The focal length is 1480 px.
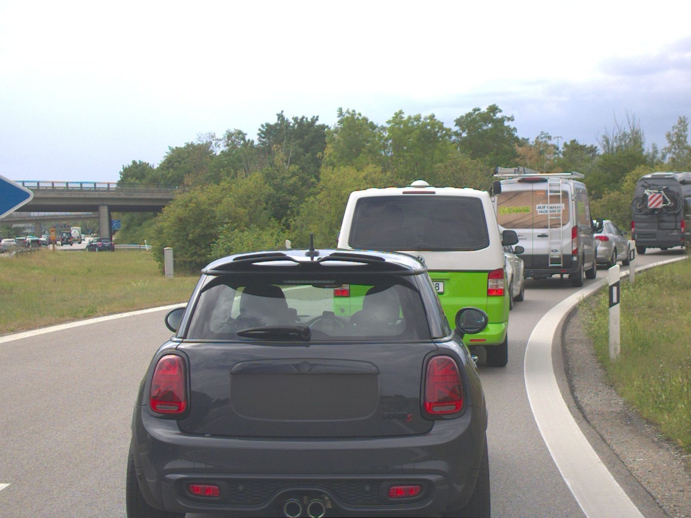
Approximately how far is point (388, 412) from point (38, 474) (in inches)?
136

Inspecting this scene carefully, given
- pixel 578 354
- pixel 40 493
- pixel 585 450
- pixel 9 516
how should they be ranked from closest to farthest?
pixel 9 516 → pixel 40 493 → pixel 585 450 → pixel 578 354

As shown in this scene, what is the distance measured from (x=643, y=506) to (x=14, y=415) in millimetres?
5888

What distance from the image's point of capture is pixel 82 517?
7.91m

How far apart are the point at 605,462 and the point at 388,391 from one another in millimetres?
3402

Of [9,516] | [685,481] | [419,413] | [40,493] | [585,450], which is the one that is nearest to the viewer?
[419,413]

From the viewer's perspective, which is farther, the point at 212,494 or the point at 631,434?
the point at 631,434

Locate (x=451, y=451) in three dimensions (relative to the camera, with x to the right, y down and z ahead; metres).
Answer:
(0.48, 0.87, 6.73)

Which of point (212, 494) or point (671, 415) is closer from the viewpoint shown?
point (212, 494)

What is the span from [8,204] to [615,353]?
18715 mm

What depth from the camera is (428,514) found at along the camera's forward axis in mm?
6659

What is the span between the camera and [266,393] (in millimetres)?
6721

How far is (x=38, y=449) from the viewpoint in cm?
1033

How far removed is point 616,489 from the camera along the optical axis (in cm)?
901

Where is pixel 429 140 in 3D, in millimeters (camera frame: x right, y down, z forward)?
(4333, -6082, 76335)

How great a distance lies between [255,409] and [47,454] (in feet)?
13.1

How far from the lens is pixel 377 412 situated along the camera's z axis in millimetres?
6681

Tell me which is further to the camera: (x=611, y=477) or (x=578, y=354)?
(x=578, y=354)

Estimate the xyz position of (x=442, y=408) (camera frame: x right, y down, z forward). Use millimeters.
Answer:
(443, 683, 6795)

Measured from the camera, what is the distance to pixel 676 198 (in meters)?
51.1

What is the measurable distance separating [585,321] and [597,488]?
49.4 feet

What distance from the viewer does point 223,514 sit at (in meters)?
6.63

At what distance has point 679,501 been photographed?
28.8 ft
